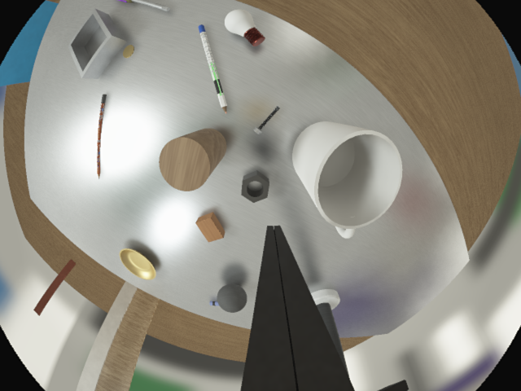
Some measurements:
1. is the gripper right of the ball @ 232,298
yes
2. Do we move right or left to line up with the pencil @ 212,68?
left
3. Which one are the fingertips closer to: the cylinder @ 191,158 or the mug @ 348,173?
cylinder
